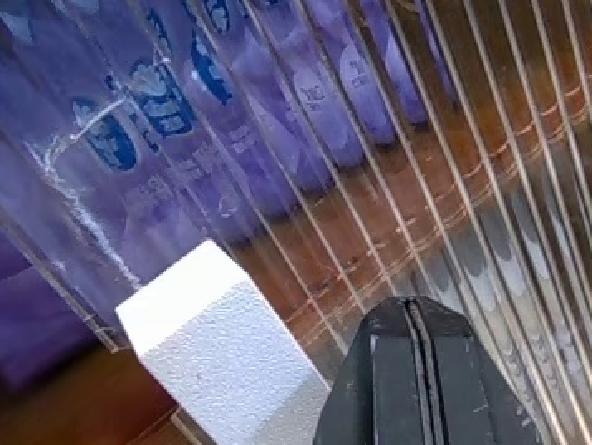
depth at the white handle at x=234, y=376: 9.1 centimeters
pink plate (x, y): Pink plate not visible
